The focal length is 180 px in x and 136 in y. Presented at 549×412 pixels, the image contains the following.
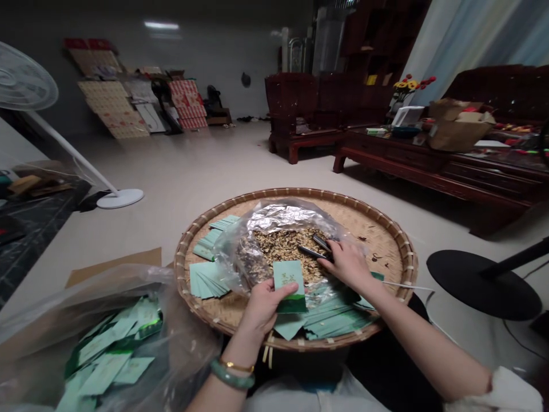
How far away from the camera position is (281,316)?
0.361 m

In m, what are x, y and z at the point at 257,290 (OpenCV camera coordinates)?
(-0.032, 0.208, 0.336)

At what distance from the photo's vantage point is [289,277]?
345 millimetres

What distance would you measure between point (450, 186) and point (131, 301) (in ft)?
6.109

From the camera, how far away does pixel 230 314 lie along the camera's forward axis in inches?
16.33

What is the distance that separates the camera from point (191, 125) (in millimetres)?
4370

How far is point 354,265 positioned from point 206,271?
1.342 feet

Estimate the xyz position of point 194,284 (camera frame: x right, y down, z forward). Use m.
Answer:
(-0.213, 0.278, 0.479)

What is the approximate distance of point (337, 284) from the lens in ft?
1.333

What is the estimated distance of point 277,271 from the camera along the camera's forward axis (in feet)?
1.148

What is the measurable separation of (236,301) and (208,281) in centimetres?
10.6

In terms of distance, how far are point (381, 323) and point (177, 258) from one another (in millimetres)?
510

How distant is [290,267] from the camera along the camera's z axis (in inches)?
13.91

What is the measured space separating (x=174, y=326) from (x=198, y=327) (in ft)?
0.313

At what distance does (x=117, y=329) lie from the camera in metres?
0.525

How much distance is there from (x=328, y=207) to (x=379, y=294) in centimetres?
48.4

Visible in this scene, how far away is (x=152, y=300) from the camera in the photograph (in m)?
0.621

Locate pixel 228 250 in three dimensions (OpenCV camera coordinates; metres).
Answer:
(-0.111, 0.139, 0.425)
